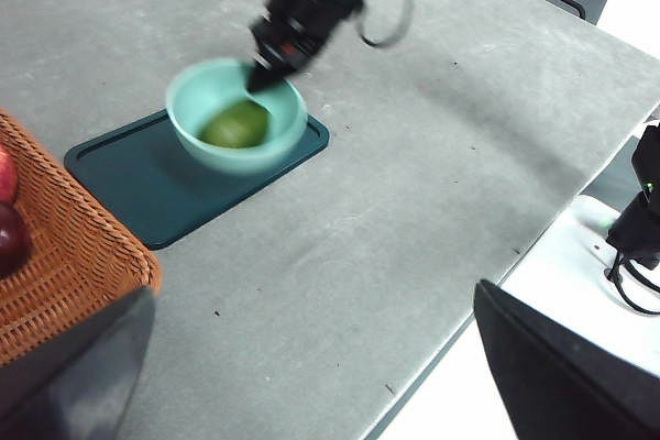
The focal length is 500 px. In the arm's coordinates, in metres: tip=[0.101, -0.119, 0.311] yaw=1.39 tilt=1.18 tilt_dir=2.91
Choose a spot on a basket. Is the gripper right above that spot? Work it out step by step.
Basket: at (55, 285)
Going straight down, the gripper lands: below the picture
Error right in the picture: about -0.188 m
Error up in the picture: about 0.174 m
Picture right, in the arm's axes = (cos(yaw), sin(yaw)) = (cos(1.39), sin(1.39)) = (0.180, 0.984)
Picture up, in the arm's axes = (-sin(yaw), cos(yaw)) = (-0.984, 0.180)
Move = error right * picture right + error up * picture up = -0.188 * (0.180, 0.984) + 0.174 * (-0.984, 0.180) = (-0.205, -0.154) m
Target = tip + move = (0.101, -0.119) + (-0.205, -0.154) = (-0.104, -0.273) m
Length of the move = sqrt((-0.205)^2 + (-0.154)^2) = 0.256 m
Lined up (within 0.02 m)? 0.256 >= 0.02, so no
